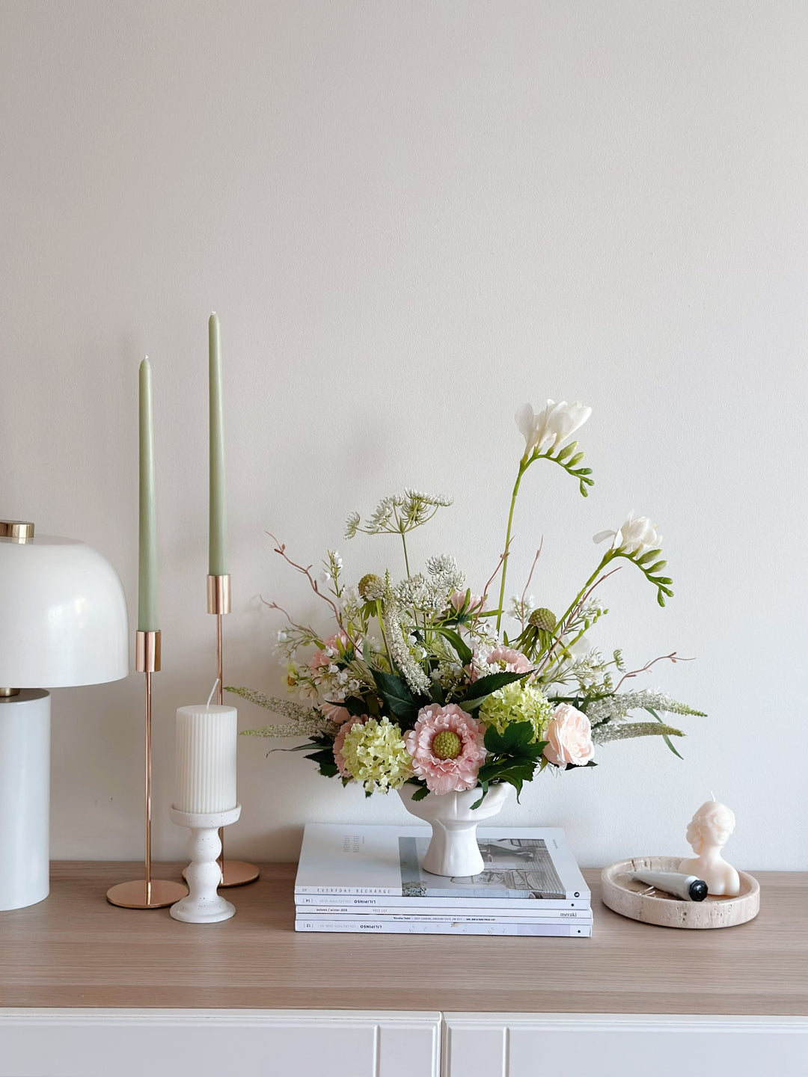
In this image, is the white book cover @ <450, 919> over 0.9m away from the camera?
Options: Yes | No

Yes

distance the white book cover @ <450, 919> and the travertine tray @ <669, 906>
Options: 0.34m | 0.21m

0.21m

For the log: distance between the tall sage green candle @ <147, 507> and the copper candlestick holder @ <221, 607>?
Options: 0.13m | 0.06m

0.13m

